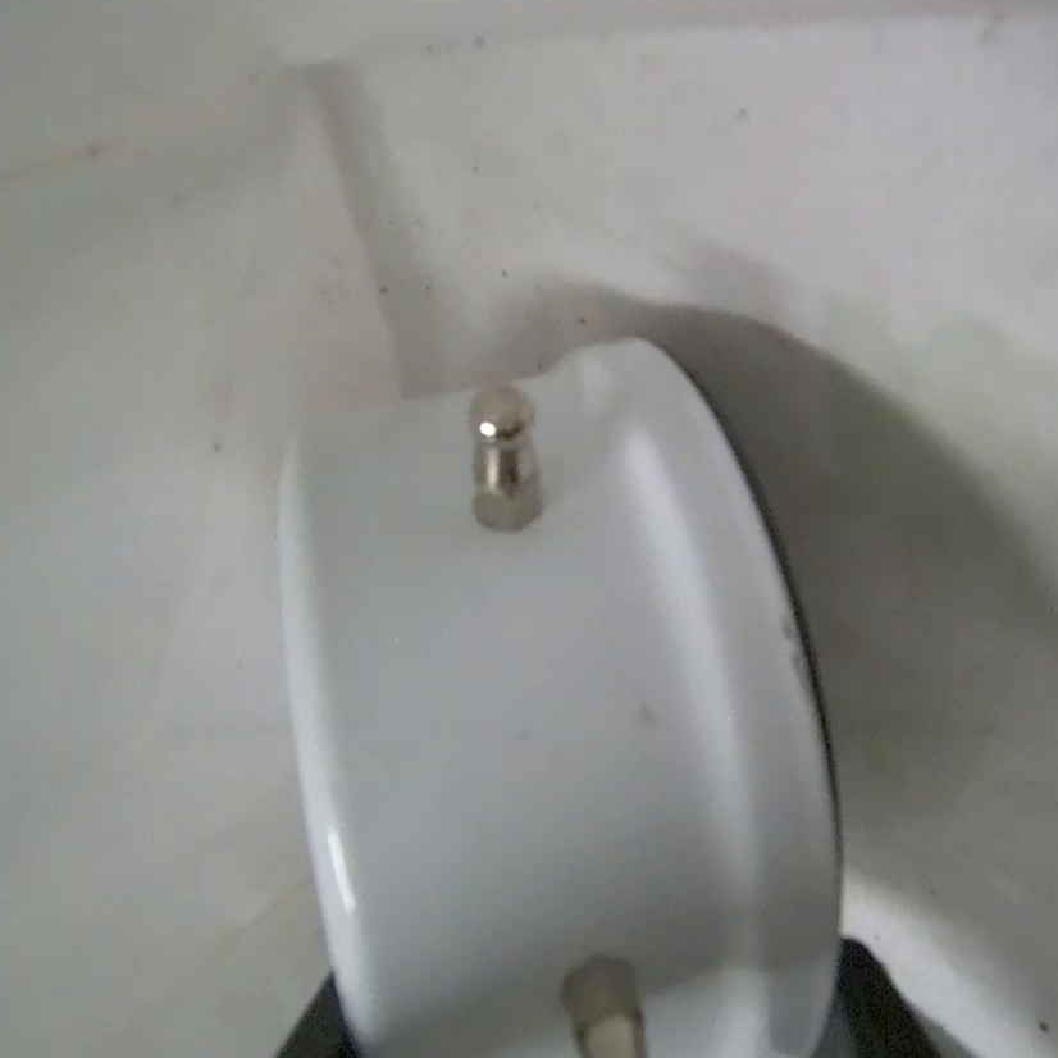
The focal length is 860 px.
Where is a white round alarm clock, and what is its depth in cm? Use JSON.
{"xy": [555, 729], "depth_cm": 7.9}
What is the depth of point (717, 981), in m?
0.080
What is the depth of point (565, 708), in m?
0.079
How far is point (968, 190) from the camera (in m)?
0.060
